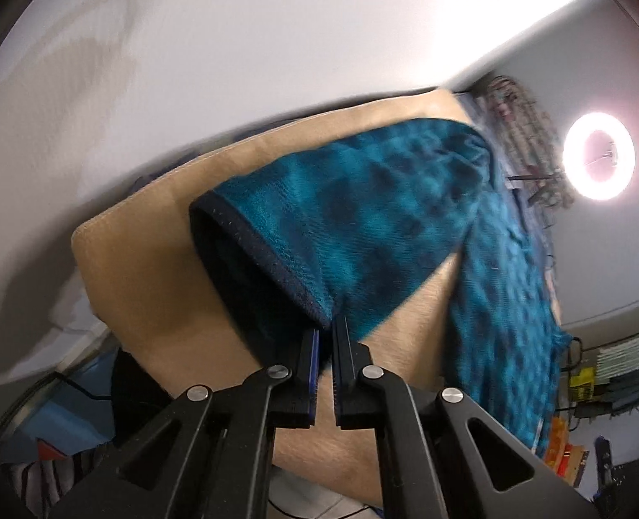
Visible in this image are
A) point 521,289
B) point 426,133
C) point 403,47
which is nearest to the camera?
point 403,47

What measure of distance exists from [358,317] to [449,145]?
0.294 meters

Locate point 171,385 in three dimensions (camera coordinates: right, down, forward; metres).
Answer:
(-0.065, 0.055, 0.091)

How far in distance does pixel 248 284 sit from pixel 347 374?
0.215 ft

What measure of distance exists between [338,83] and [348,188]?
120mm

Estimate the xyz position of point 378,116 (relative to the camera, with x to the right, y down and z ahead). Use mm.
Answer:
(63, -154, 245)

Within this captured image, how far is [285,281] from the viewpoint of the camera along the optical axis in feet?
0.374

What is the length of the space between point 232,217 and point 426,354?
0.555ft

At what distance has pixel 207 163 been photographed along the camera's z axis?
0.126 m

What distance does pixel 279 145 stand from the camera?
0.160 metres

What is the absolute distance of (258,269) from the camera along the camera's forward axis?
12.1cm

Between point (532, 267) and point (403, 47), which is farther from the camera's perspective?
point (532, 267)

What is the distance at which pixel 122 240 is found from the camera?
9.3 cm

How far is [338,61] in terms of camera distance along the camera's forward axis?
165 millimetres

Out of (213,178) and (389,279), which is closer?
(213,178)

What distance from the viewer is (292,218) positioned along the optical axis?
13.7 centimetres

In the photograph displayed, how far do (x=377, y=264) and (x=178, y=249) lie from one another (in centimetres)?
11.8

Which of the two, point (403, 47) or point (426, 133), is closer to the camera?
point (403, 47)

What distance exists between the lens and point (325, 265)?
14.7 centimetres

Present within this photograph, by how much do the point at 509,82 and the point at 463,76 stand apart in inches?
19.93

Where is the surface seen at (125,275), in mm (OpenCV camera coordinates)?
(-85, 7, 92)

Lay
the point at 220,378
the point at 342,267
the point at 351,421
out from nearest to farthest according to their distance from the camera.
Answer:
the point at 351,421
the point at 220,378
the point at 342,267

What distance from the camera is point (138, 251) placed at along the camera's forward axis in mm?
97
